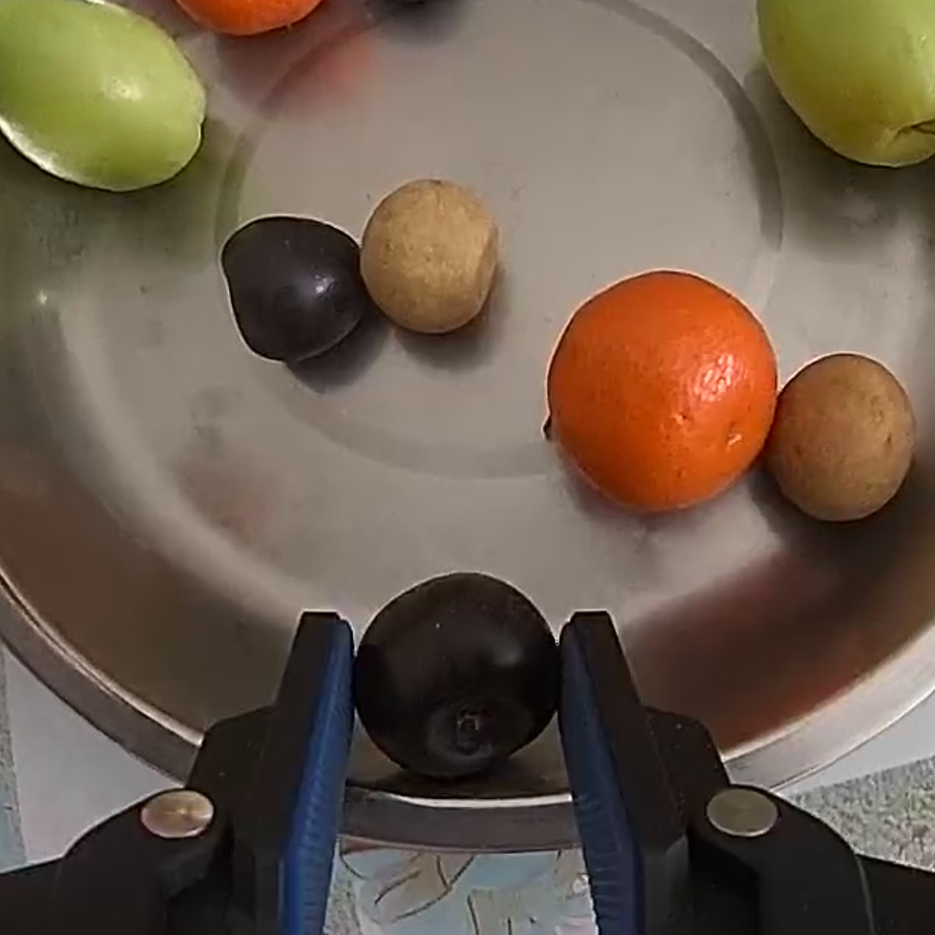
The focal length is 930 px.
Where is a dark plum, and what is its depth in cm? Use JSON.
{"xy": [453, 683], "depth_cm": 11.2}
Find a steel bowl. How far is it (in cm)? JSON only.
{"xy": [134, 493], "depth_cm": 17.0}
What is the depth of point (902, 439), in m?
0.133
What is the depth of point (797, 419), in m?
0.138
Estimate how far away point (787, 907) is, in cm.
6.4
